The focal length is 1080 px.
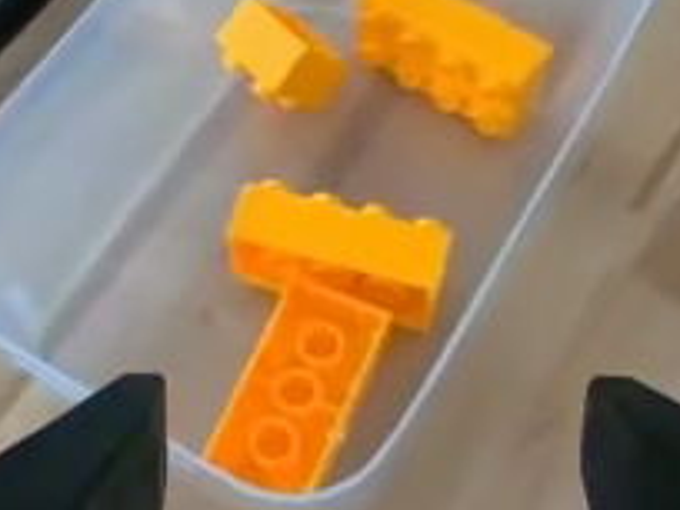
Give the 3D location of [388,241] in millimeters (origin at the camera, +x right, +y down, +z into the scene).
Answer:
(14, -4, 322)

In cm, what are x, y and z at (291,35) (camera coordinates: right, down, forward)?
(-1.6, -7.3, 35.5)

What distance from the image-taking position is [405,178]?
0.369 meters

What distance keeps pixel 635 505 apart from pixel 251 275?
0.249 meters

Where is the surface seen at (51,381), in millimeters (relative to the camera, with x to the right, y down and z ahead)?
(-91, 40, 338)

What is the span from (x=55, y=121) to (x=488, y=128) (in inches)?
5.99

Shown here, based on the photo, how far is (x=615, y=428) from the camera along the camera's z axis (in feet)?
0.332

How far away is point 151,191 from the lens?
0.369 metres

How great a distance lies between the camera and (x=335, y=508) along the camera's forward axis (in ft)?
1.044

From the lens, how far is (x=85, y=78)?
1.265 ft

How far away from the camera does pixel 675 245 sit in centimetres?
35.5

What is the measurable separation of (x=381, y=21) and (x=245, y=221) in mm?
92

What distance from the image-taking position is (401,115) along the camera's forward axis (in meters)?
0.381

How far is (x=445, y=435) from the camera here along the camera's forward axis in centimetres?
32.8

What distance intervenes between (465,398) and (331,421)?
1.87 inches

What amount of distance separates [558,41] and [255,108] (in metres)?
0.112

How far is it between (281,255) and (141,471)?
0.236 metres

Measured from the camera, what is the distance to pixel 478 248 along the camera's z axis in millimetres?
356
